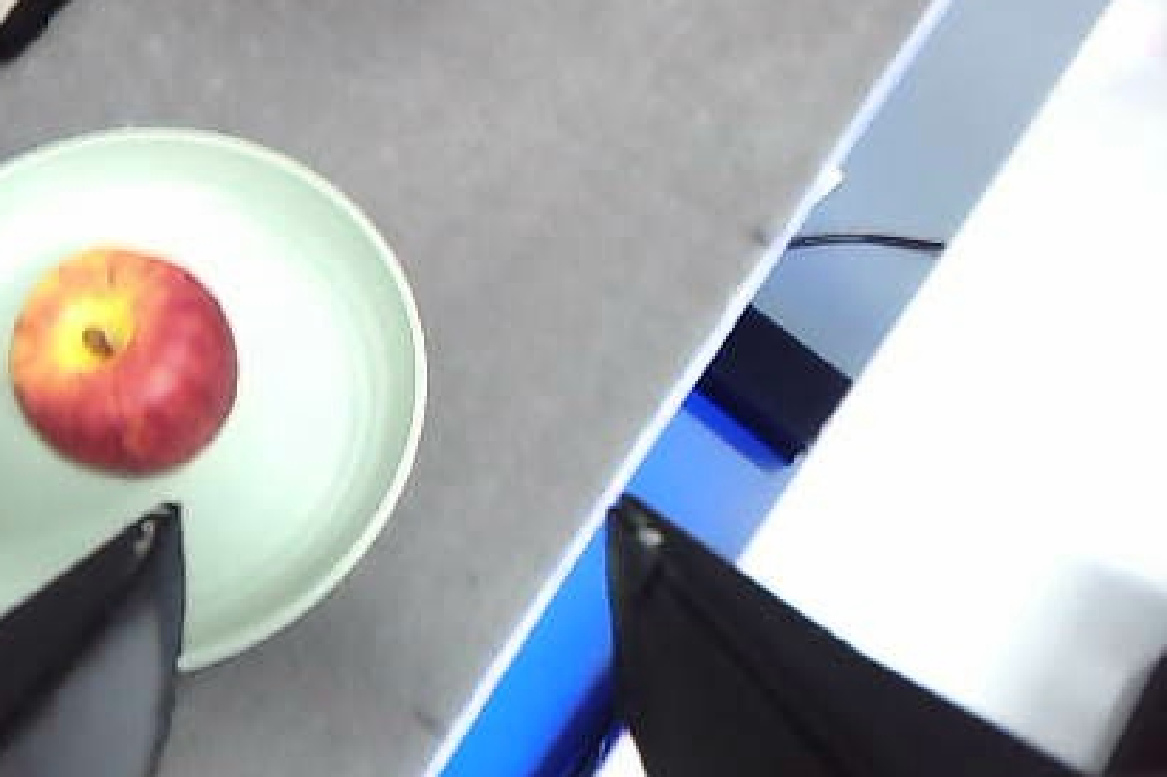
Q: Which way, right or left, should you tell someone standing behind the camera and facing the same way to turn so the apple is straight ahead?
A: left
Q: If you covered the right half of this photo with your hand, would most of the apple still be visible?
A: yes
